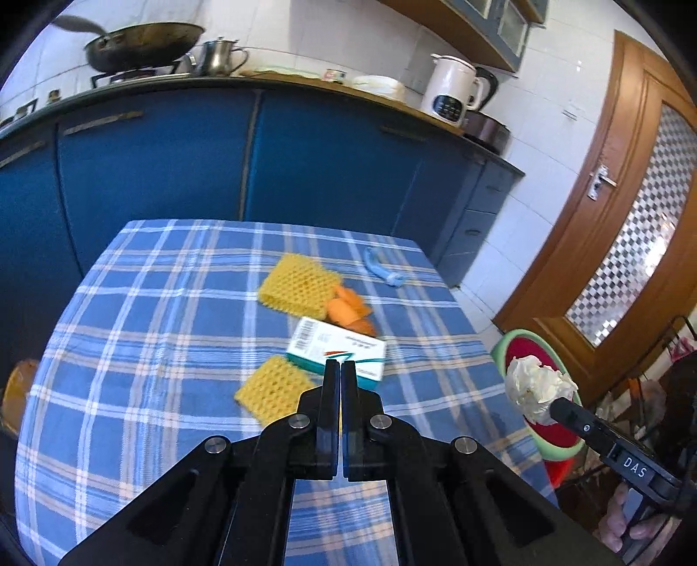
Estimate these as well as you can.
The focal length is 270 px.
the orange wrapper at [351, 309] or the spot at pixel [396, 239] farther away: The spot at pixel [396, 239].
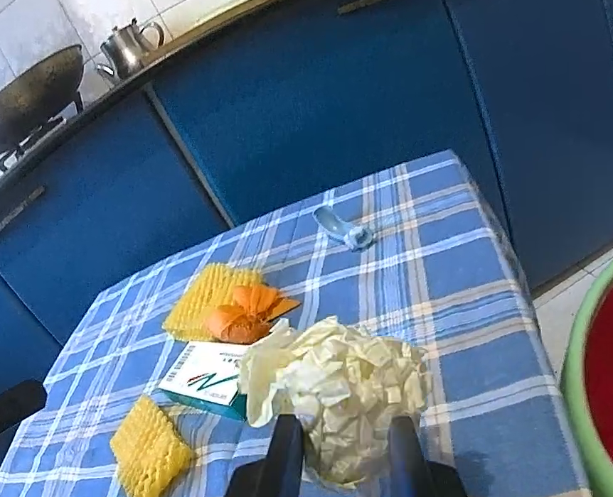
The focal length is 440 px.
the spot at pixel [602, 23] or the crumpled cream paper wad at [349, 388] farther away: The spot at pixel [602, 23].
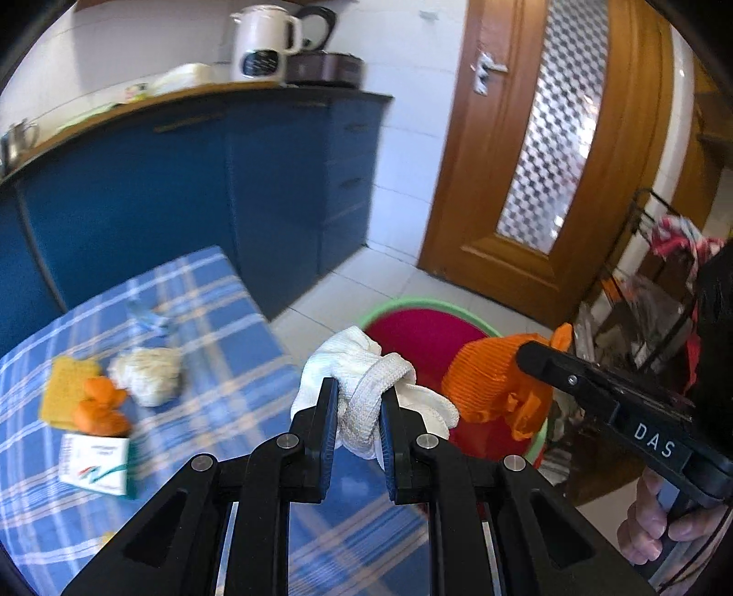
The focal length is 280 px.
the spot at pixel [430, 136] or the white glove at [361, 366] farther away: The spot at pixel [430, 136].
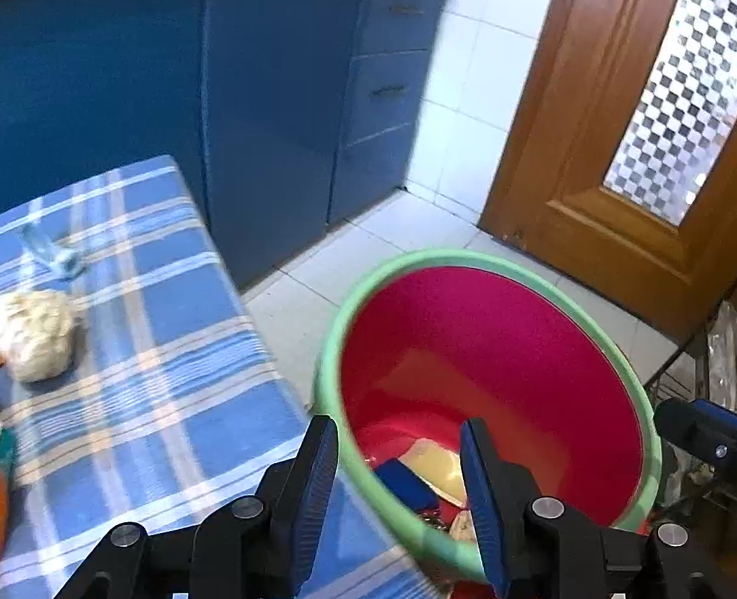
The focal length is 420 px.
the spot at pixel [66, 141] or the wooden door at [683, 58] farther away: The wooden door at [683, 58].
